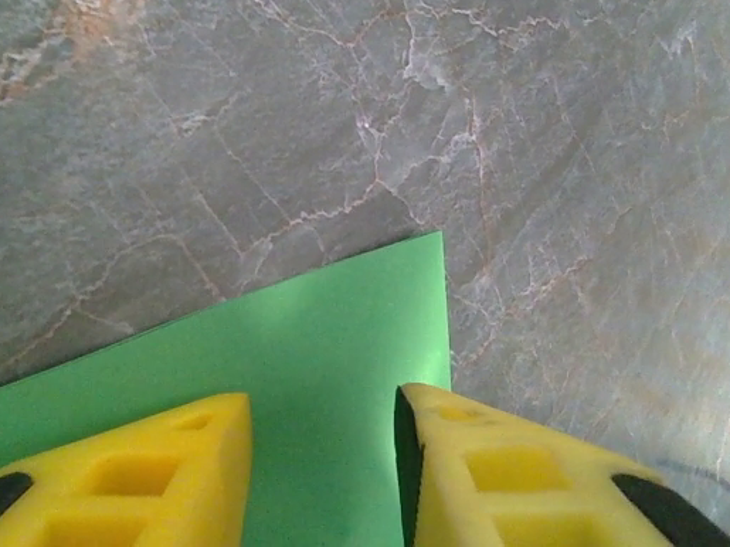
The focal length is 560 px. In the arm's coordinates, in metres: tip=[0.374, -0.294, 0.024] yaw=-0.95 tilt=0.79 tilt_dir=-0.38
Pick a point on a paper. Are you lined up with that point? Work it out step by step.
Paper: at (292, 336)
Spot straight below the gripper: (290, 399)
Error right in the image ≈ 0.002 m
Error up in the image ≈ 0.011 m
Image right, in the arm's axes = (cos(yaw), sin(yaw)) = (cos(-0.95), sin(-0.95)) = (0.582, -0.813)
Image up, in the arm's axes = (-sin(yaw), cos(yaw)) = (0.813, 0.582)
Move = error right * image right + error up * image up = 0.002 * (0.582, -0.813) + 0.011 * (0.813, 0.582) = (0.010, 0.005) m
New position = tip + move = (0.374, -0.294) + (0.010, 0.005) = (0.384, -0.289) m
Length of the move = sqrt(0.010^2 + 0.005^2) = 0.011 m
Lined up (within 0.02 m)? 0.011 < 0.02, so yes
